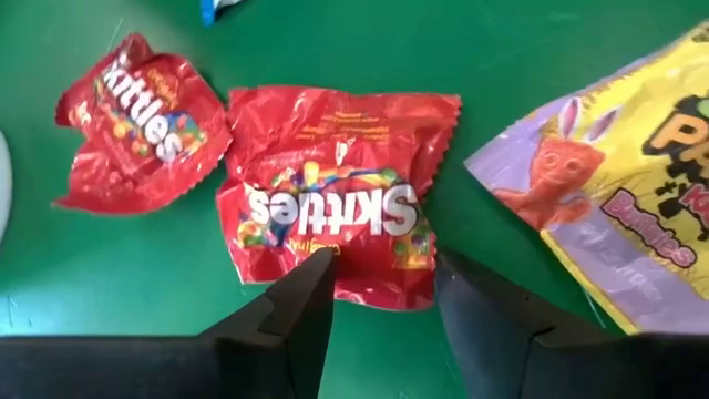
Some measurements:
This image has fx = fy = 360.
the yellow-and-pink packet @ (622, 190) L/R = right
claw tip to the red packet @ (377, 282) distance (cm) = 0.6
